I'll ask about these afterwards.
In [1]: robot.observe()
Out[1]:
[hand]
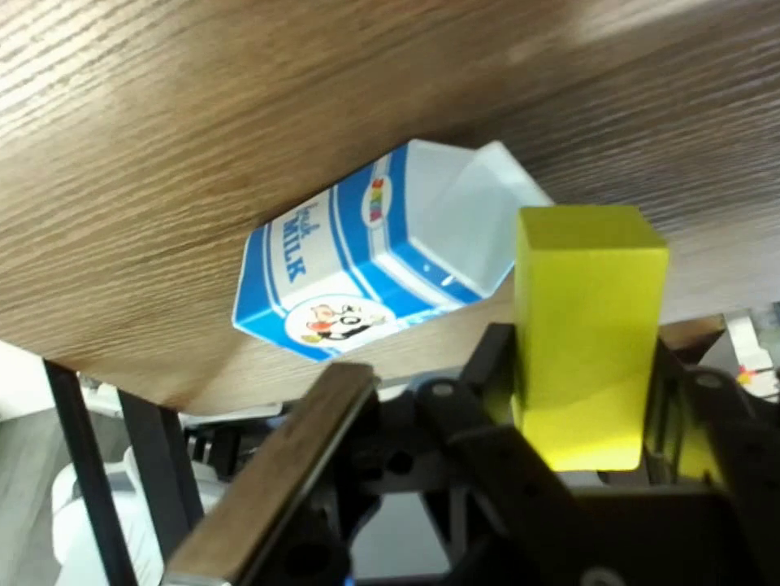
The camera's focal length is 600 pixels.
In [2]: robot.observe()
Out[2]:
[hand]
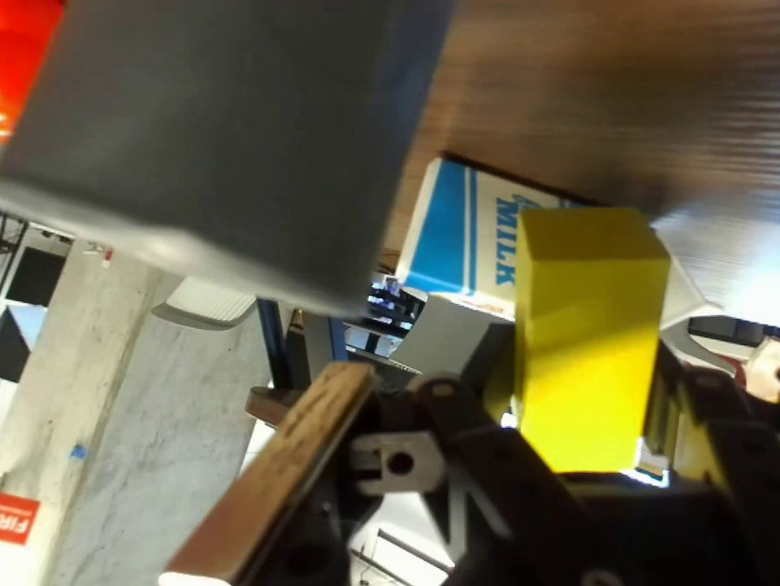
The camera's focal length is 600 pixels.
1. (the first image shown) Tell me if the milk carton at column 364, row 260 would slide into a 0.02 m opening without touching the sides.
No
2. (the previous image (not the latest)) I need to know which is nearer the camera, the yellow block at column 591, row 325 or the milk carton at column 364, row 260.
yellow block
